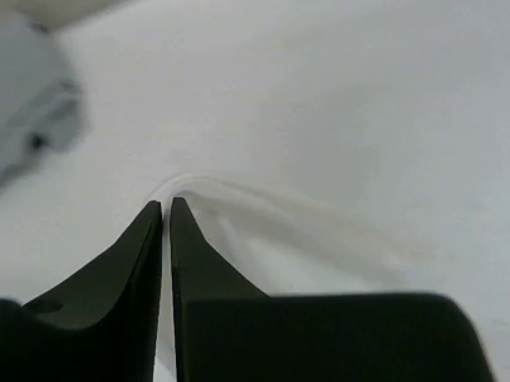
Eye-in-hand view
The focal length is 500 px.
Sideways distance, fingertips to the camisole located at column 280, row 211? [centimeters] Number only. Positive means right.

+8.7

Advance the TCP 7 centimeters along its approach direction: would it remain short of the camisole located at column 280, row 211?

Yes

